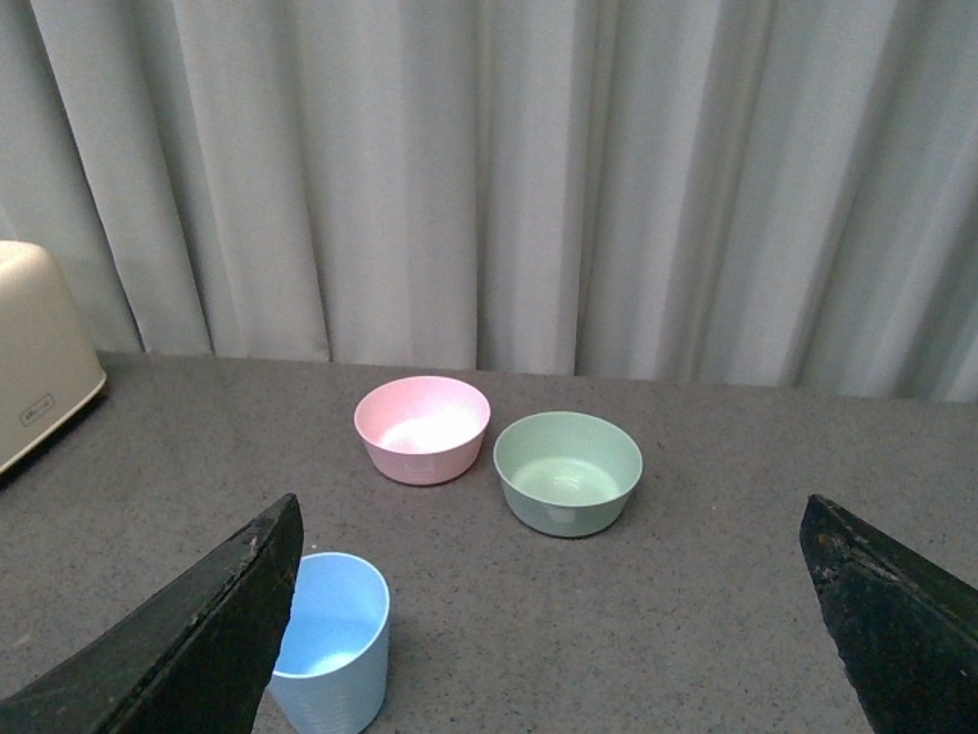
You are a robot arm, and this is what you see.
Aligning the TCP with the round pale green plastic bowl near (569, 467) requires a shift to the right.
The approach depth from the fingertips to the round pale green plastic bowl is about 34.8 centimetres.
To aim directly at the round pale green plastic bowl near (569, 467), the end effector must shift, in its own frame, down.
